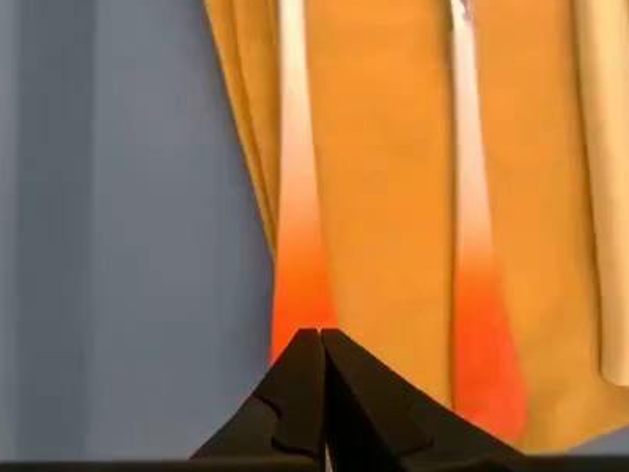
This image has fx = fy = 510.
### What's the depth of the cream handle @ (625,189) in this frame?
About 143 mm.

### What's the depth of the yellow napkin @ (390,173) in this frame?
About 135 mm.

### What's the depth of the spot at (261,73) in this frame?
About 127 mm.

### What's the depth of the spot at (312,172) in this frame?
About 127 mm.

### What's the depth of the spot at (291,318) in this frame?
About 127 mm.

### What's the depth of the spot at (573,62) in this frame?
About 147 mm.

